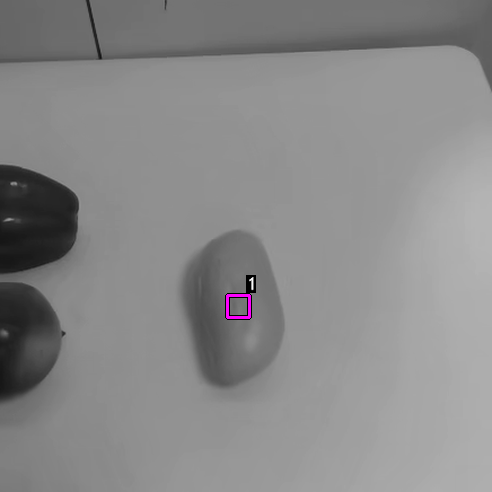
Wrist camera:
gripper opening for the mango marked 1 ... 6.1 centimeters.
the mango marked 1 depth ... 47.1 centimeters.
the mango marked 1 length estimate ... 11.1 centimeters.
